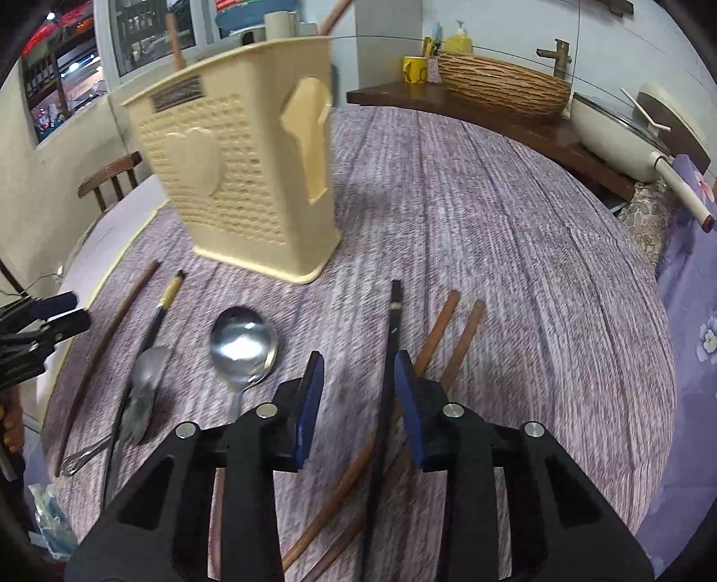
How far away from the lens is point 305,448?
71mm

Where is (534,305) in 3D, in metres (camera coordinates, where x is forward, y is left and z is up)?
(0.173, -0.128, -0.012)

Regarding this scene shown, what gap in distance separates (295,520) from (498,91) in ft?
2.45

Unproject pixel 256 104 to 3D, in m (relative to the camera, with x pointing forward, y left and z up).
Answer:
(0.093, 0.044, 0.080)

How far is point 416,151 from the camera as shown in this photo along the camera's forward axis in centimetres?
33.1

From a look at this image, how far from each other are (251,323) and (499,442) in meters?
0.14

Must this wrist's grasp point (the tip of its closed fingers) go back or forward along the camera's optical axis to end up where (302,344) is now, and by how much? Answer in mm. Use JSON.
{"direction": "forward", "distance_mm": 35}

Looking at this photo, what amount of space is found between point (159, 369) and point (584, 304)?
1.065 ft

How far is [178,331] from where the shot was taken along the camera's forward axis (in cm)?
17.1

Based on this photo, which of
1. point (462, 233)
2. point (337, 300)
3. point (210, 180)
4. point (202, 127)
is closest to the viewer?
point (202, 127)

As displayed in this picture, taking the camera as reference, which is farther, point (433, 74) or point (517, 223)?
point (433, 74)

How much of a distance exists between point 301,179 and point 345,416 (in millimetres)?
130

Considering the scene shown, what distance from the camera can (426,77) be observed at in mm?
741

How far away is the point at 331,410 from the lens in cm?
13.8

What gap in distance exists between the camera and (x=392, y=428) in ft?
0.43

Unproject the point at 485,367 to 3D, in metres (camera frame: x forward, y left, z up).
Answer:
(0.148, -0.075, -0.047)

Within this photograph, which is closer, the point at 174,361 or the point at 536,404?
the point at 536,404

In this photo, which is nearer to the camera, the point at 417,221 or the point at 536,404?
the point at 536,404

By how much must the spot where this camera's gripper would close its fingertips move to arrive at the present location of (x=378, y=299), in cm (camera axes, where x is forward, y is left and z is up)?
(5.4, -1.1, 3.0)

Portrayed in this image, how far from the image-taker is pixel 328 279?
195 millimetres

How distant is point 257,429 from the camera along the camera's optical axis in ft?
0.23

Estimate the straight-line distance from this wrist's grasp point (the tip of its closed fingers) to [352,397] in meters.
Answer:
0.03

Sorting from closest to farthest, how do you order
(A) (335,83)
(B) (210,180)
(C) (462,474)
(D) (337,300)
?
(C) (462,474)
(B) (210,180)
(D) (337,300)
(A) (335,83)

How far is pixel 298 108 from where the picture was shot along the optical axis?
0.374 ft

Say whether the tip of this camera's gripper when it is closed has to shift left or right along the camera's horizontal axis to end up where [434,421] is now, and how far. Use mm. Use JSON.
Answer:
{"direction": "right", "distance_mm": 22}

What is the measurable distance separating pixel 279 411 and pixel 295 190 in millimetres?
112

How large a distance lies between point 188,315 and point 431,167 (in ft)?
0.97
